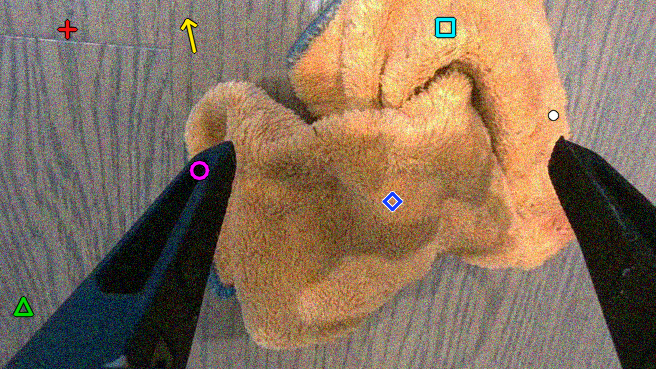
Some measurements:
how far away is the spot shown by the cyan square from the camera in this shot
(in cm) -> 16.1cm
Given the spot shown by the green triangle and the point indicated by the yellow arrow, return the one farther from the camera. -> the spot shown by the green triangle
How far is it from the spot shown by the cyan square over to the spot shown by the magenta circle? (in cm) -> 10.6cm
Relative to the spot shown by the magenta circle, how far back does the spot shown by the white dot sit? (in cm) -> 6.3cm
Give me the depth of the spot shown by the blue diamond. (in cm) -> 16.7cm
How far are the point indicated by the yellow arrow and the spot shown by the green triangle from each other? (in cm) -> 16.3cm
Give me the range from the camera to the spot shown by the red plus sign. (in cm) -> 18.7cm
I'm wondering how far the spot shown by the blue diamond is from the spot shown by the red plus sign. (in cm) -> 15.1cm
